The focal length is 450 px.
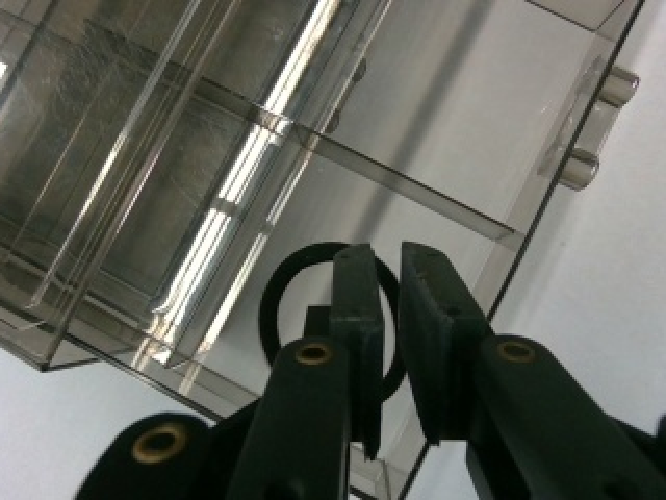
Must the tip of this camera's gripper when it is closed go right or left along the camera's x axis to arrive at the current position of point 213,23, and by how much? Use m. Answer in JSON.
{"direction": "left", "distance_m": 0.043}

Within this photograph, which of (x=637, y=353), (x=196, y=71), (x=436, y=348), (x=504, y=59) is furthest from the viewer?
(x=504, y=59)

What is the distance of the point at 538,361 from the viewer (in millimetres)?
66

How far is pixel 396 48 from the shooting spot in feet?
0.686

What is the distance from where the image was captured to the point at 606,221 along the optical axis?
18.7 centimetres

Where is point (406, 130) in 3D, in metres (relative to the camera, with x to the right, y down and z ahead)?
(0.034, -0.054, 0.204)

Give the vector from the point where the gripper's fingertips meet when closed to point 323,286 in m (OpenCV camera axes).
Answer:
(-0.018, 0.009, 0.088)

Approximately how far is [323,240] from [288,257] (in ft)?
0.059

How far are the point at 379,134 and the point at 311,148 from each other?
1.26 inches

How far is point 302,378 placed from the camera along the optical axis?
0.066 meters

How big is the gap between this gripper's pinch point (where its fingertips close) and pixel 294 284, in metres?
0.095

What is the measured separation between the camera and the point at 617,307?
183 mm

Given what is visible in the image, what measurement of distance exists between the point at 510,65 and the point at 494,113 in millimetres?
24

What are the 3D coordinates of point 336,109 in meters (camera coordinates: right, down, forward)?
(0.002, -0.065, 0.210)

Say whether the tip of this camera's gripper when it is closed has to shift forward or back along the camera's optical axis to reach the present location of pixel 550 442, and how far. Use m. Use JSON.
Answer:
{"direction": "back", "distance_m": 0.062}

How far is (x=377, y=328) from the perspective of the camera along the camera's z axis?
0.079m

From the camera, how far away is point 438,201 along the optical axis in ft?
0.651

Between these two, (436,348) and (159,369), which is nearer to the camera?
(436,348)

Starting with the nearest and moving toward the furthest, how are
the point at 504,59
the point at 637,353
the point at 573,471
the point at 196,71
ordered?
the point at 573,471, the point at 196,71, the point at 637,353, the point at 504,59

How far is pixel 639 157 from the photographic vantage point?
18.9 cm

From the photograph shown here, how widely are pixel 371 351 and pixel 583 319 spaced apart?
0.145m

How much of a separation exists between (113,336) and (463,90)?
0.171 metres

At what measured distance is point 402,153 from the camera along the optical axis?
0.666ft

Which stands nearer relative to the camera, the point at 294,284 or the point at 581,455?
the point at 581,455

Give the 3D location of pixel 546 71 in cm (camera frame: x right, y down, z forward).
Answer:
(9.6, -8.0, 19.8)

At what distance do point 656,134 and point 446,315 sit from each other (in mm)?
176
